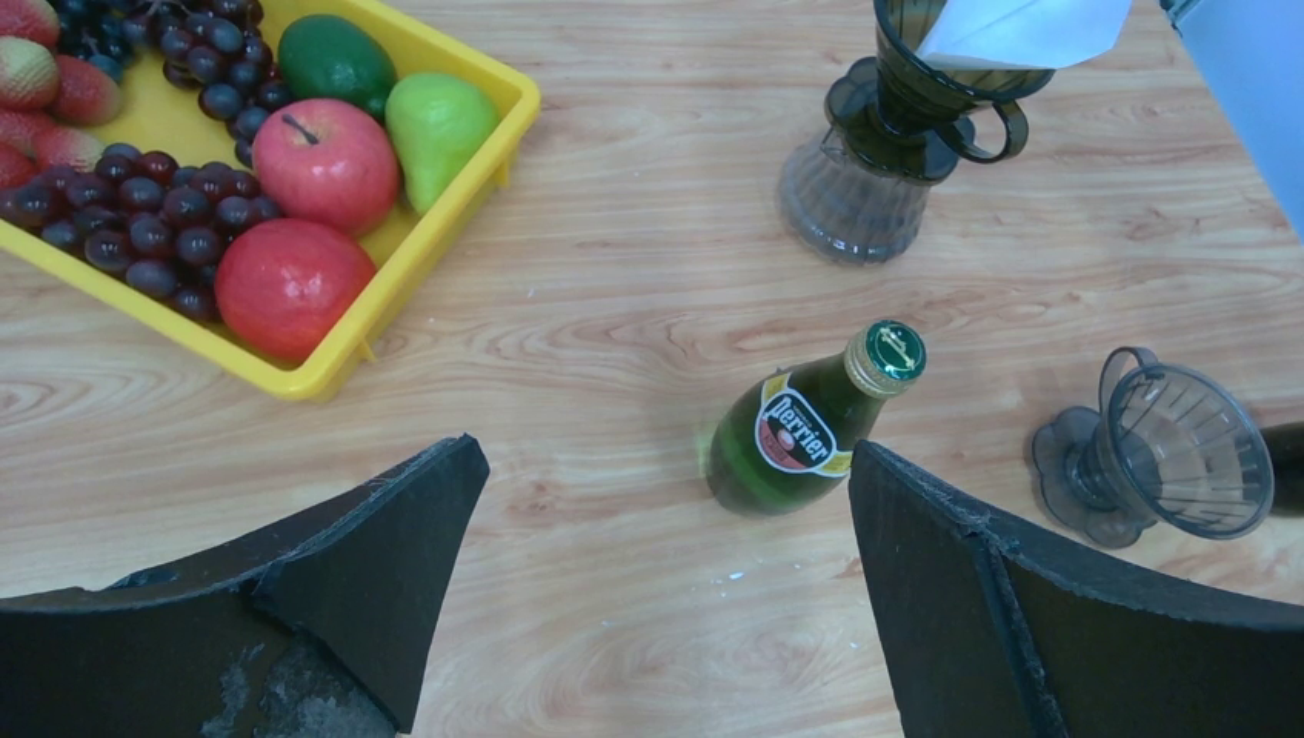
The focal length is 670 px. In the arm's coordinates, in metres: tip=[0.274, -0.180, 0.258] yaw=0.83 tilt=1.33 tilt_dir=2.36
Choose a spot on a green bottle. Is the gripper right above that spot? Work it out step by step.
Green bottle: at (803, 423)
Where the gripper would land: (586, 591)
Offset right in the image ≈ 0.084 m
Offset up in the image ≈ 0.056 m
Image right, in the arm's axes = (cos(yaw), sin(yaw)) = (cos(0.83), sin(0.83)) = (0.675, 0.738)
Image up, in the arm's axes = (-sin(yaw), cos(yaw)) = (-0.738, 0.675)
Move = offset right × image right + offset up × image up = 0.084 × (0.675, 0.738) + 0.056 × (-0.738, 0.675) = (0.015, 0.100) m
Goal = tip + move = (0.274, -0.180) + (0.015, 0.100) = (0.289, -0.080) m
Length of the move = √(0.015² + 0.100²) = 0.101 m
Lined up (within 0.02 m)? 0.101 ≥ 0.02, so no
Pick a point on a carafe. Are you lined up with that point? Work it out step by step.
Carafe: at (851, 192)
Where the gripper would land: (586, 591)
Offset right in the image ≈ 0.154 m
Offset up in the image ≈ 0.241 m
Image right, in the arm's axes = (cos(yaw), sin(yaw)) = (cos(0.83), sin(0.83)) = (0.675, 0.738)
Image up, in the arm's axes = (-sin(yaw), cos(yaw)) = (-0.738, 0.675)
Move = offset right × image right + offset up × image up = 0.154 × (0.675, 0.738) + 0.241 × (-0.738, 0.675) = (-0.074, 0.276) m
Goal = tip + move = (0.274, -0.180) + (-0.074, 0.276) = (0.200, 0.096) m
Length of the move = √((-0.074)² + 0.276²) = 0.286 m
Lined up (within 0.02 m)? 0.286 ≥ 0.02, so no
